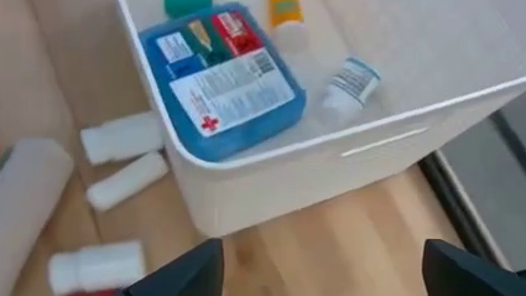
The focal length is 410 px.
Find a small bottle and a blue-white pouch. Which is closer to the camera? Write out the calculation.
Small bottle: at (350, 82), depth ≈ 44.7 cm
Blue-white pouch: at (222, 77), depth ≈ 40.4 cm
Comparison: 40.4 < 44.7
Answer: blue-white pouch
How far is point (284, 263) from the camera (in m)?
0.412
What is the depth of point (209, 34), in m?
0.420
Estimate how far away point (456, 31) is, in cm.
37.0
